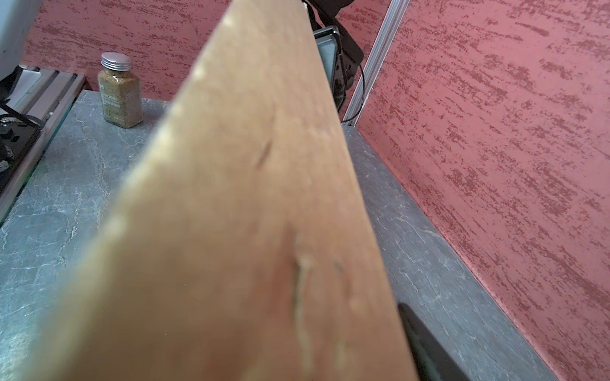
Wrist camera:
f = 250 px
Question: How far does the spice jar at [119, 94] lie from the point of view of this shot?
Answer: 17.7 inches

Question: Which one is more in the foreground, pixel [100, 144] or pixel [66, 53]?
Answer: pixel [100, 144]

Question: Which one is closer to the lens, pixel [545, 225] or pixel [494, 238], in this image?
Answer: pixel [545, 225]

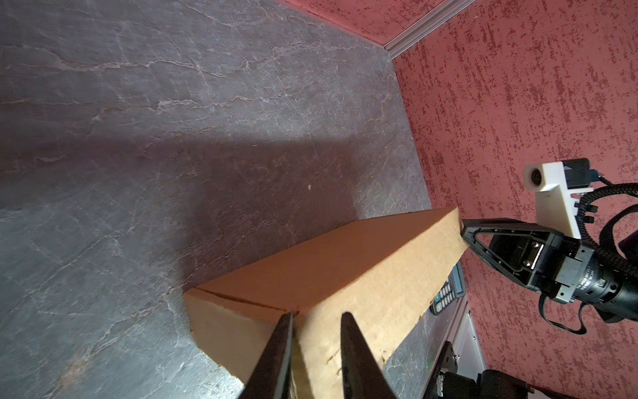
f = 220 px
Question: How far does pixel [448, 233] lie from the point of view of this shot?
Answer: 9.7 inches

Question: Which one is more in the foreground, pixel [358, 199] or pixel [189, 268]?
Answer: pixel [189, 268]

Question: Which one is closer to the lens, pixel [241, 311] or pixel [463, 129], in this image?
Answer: pixel [241, 311]

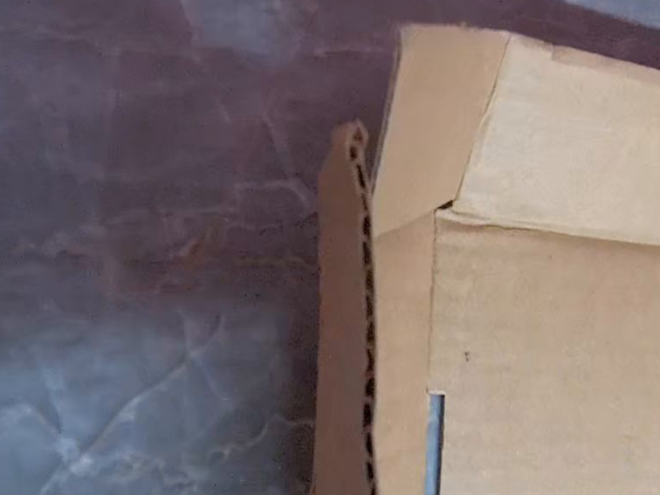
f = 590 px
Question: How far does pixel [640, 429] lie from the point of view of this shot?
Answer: 7.3 inches

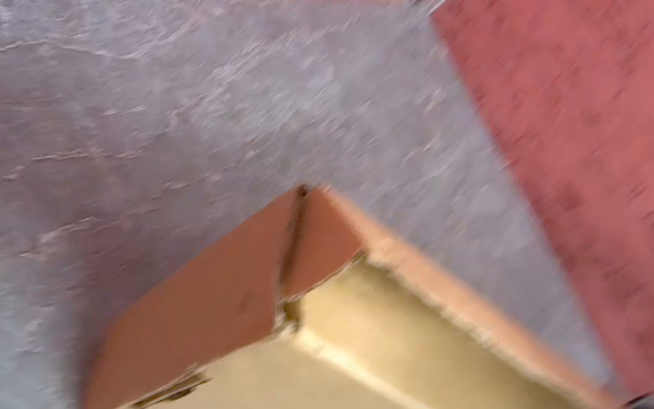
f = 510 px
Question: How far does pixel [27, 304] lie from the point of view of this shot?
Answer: 9.5 inches

